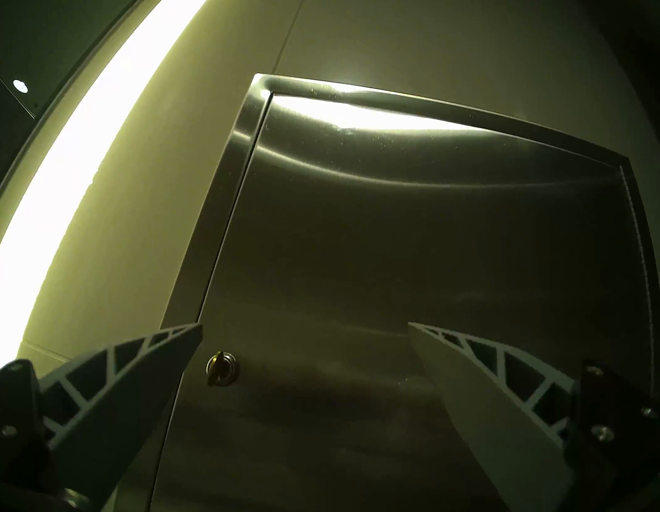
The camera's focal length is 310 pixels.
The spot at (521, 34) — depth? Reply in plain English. It's roughly 0.366m from the lens.
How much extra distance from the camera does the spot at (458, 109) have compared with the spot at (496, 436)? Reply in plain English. The spot at (458, 109) sits 0.224m further back.
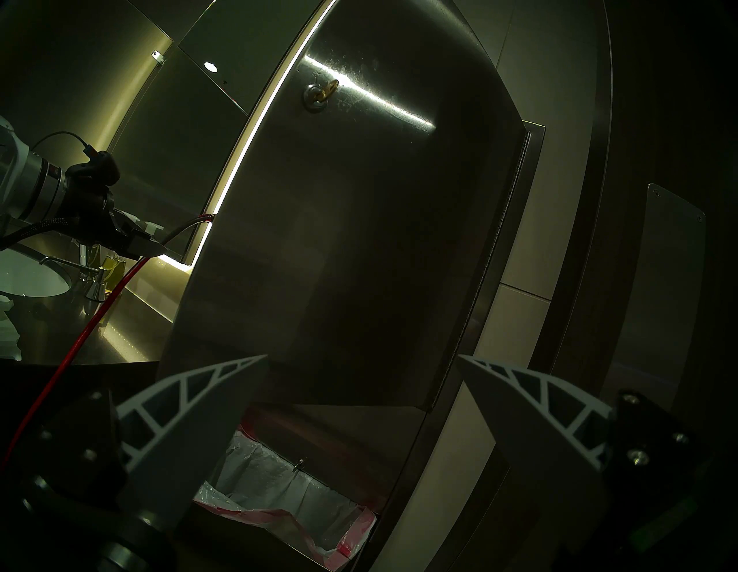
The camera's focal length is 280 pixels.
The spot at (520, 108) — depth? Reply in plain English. It's roughly 0.478m from the lens.
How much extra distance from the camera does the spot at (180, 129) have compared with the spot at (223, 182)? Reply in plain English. The spot at (180, 129) sits 0.117m further back.
